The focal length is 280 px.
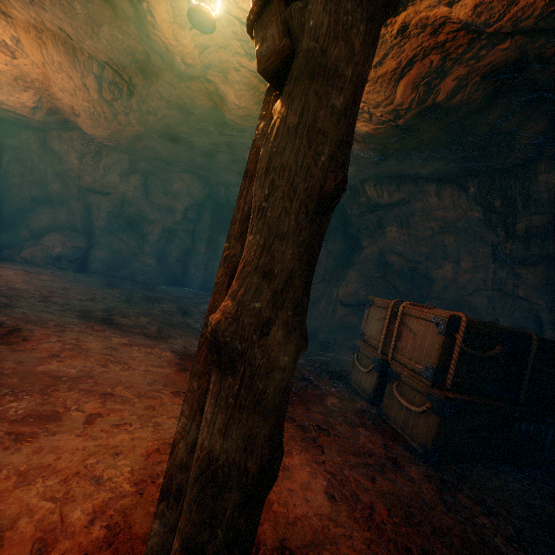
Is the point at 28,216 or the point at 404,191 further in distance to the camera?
the point at 28,216

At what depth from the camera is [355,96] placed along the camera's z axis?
1165 millimetres

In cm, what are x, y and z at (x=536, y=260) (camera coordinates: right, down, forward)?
(571, -37, 612)

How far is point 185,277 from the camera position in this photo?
13688 mm

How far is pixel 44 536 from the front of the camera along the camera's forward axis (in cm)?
140

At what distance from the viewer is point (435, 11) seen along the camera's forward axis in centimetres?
289

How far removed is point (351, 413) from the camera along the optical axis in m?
3.92

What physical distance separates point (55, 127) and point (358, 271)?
11198 mm

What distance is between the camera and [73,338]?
3.80 metres

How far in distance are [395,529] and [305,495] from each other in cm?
69

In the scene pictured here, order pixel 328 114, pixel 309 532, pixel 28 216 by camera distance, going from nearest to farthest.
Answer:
pixel 328 114 < pixel 309 532 < pixel 28 216

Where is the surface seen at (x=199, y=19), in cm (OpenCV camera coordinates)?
(-66, -215, 232)

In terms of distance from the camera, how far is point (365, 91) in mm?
3916

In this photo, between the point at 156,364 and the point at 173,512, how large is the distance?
108 inches

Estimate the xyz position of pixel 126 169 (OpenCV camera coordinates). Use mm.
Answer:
(-5994, -4277, 10992)

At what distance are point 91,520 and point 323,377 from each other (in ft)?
13.5

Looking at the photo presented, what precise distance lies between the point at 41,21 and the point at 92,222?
7317 mm

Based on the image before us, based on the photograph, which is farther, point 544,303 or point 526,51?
point 544,303

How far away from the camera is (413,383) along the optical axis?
3.61 metres

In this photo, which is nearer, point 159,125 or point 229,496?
point 229,496

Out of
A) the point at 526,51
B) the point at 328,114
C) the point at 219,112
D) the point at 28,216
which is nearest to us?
the point at 328,114

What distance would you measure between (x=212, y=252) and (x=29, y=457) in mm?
12332

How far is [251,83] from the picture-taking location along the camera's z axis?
5023 millimetres
